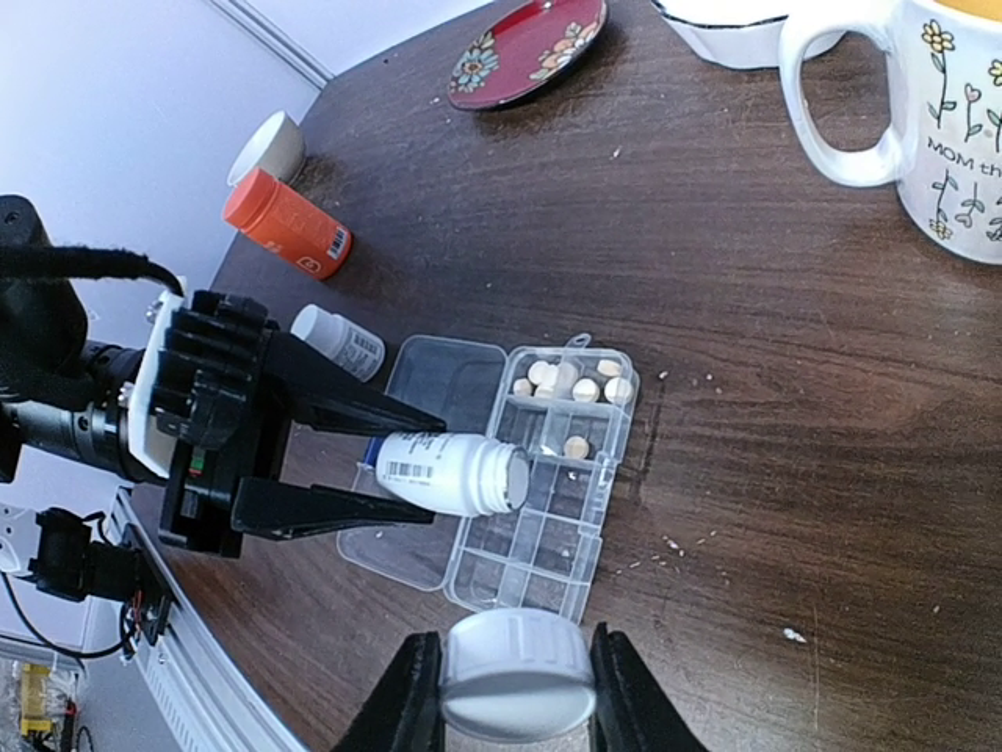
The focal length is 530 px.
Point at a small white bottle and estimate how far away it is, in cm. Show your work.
Location: (450, 473)
Edge pixels: (376, 475), (528, 475)
Size in pixels = 528 − 376 = 152 px
Real size ≈ 6.0 cm
Depth = focal length × real size ÷ size in pixels = 530 × 6.0 ÷ 152 = 20.9 cm
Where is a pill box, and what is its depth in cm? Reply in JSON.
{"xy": [529, 556], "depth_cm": 23.0}
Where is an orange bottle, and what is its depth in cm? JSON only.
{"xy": [266, 210], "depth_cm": 37.4}
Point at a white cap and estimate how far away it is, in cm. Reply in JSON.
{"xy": [517, 685], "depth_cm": 7.6}
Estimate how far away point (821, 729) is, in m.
0.137
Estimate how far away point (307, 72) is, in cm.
75.0
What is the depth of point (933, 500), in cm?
14.6
